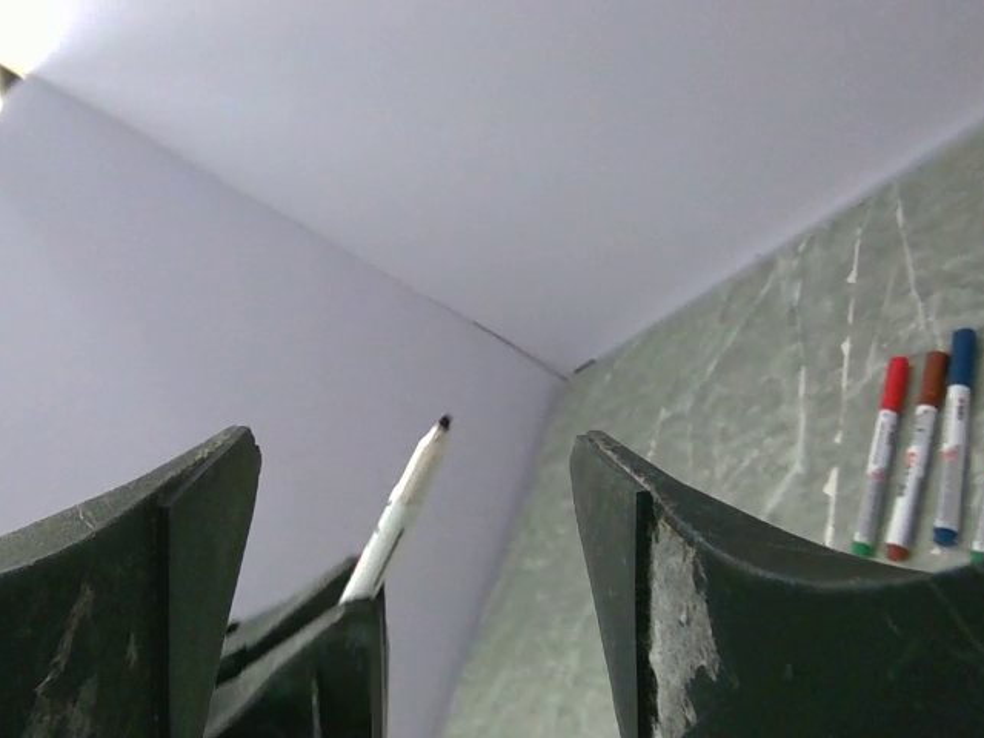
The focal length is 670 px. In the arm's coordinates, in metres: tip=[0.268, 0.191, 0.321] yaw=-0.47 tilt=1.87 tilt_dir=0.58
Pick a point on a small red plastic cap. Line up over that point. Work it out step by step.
Small red plastic cap: at (897, 369)
Where the gripper would land: right of the picture
Gap right in the picture ≈ 0.109 m, ignoring height (the point only appears left of the landing spot because of the viewpoint)
Gap up in the picture ≈ 0.290 m
Picture right, in the arm's axes = (cos(yaw), sin(yaw)) = (cos(-0.47), sin(-0.47)) = (0.892, -0.453)
Picture up, in the arm's axes = (-sin(yaw), cos(yaw)) = (0.453, 0.892)
Move = gap right × picture right + gap up × picture up = 0.109 × (0.892, -0.453) + 0.290 × (0.453, 0.892) = (0.229, 0.209) m
Target = tip + move = (0.268, 0.191) + (0.229, 0.209) = (0.497, 0.400) m
Length of the move = √(0.229² + 0.209²) = 0.310 m
Lined up before moving (within 0.02 m)? 0.310 ≥ 0.02, so no
